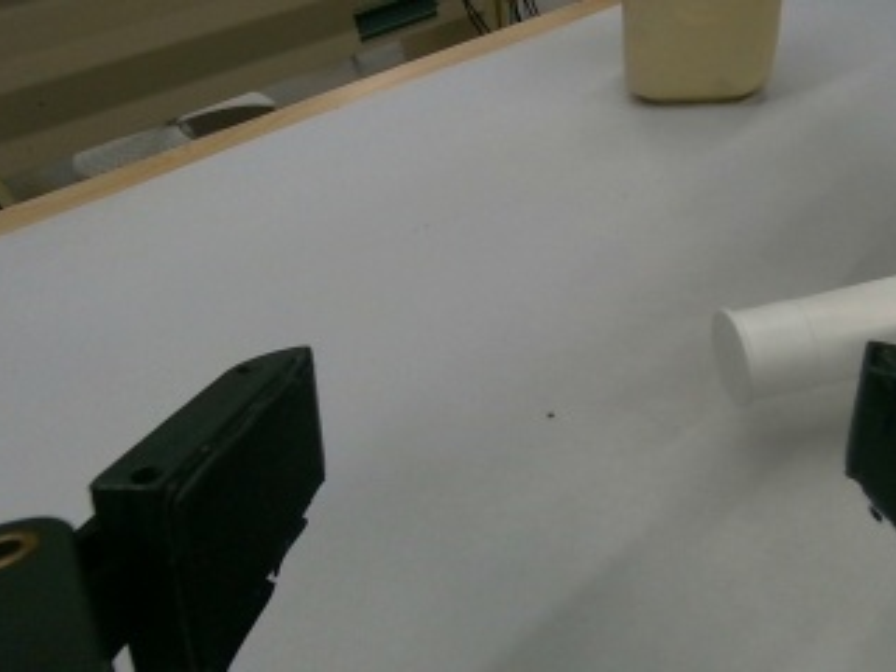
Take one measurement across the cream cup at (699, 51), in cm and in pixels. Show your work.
Real size ≈ 7.9 cm
Edge pixels: (625, 51), (774, 51)
Size in the image = 774 - 625 = 149 px
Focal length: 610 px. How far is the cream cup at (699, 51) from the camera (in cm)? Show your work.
Distance from the camera = focal length * real size / size in the image = 610 * 7.9 / 149 = 32.3 cm
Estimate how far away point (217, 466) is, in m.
0.07
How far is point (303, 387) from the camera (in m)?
0.09
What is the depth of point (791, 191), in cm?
27.6
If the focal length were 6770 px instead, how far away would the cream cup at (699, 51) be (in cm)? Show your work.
Distance from the camera = focal length * real size / size in the image = 6770 * 7.9 / 149 = 358.9 cm
